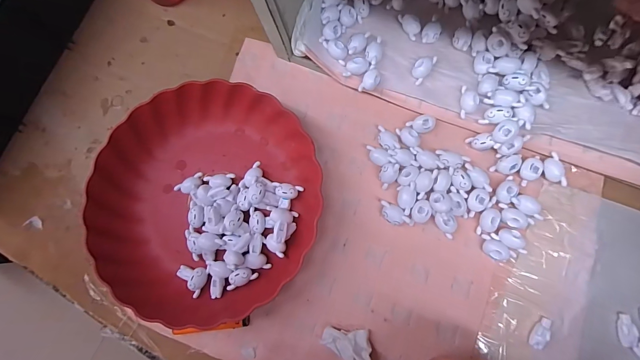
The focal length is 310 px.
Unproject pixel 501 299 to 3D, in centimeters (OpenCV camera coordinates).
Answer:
(17.7, 11.6, 30.4)

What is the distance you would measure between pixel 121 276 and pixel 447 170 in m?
0.351

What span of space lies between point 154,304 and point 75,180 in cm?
20.6

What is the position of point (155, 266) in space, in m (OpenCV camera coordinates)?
(-0.180, 0.095, 0.342)

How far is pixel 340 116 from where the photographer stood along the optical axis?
36.1cm

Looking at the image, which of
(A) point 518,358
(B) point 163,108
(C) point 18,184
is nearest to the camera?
(A) point 518,358

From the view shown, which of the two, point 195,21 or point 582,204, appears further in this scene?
point 195,21

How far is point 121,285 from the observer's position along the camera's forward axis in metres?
0.312

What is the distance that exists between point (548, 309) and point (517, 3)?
0.302m

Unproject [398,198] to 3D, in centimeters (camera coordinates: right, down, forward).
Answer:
(8.2, 1.9, 32.4)

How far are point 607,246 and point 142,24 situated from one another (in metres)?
0.604

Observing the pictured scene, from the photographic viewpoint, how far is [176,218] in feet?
1.201

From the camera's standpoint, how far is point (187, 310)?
0.319 metres

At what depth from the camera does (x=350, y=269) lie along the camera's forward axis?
0.328 meters

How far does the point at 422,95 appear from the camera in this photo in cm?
33.1

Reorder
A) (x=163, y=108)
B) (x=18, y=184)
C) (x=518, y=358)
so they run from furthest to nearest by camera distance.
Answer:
1. (x=18, y=184)
2. (x=163, y=108)
3. (x=518, y=358)

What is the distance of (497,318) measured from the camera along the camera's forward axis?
30.1cm

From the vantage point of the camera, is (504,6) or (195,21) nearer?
(504,6)

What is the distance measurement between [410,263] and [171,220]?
0.273m

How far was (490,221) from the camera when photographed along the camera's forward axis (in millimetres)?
304

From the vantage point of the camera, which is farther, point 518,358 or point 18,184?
point 18,184

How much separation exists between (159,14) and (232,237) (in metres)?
0.324

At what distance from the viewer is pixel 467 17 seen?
33.9 centimetres
